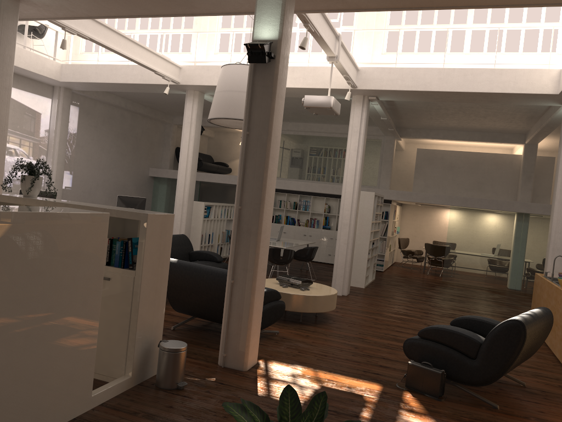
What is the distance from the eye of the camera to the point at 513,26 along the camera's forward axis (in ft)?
37.4

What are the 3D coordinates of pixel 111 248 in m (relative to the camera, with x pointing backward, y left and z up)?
(-5.46, 1.91, -0.42)

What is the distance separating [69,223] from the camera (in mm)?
4194

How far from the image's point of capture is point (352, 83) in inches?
432

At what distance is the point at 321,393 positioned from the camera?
3.37 m

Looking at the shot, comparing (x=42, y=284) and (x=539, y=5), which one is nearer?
(x=42, y=284)

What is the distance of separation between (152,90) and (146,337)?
33.9 feet

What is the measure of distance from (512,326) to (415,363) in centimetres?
126

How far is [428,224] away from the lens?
21.4 metres

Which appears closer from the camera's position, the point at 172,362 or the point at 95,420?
the point at 95,420

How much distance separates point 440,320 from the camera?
1047cm

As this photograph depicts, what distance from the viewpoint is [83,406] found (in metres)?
4.62

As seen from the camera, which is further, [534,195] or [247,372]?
[534,195]

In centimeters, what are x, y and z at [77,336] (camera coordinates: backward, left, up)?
(-443, 186, -114)

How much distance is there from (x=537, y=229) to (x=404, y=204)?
6481mm

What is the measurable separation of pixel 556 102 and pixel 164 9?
8.53 m

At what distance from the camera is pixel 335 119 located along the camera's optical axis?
58.0ft

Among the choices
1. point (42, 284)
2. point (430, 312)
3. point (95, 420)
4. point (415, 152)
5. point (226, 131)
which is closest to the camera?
point (42, 284)

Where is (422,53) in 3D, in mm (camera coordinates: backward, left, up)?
(-12053, -3500, 3894)

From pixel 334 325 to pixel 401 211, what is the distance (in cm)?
1349

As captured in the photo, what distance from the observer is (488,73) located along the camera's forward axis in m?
10.5

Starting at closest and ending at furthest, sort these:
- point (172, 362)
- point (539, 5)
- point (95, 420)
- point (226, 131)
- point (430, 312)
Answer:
point (95, 420) → point (172, 362) → point (539, 5) → point (430, 312) → point (226, 131)

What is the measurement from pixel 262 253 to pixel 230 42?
9287 mm
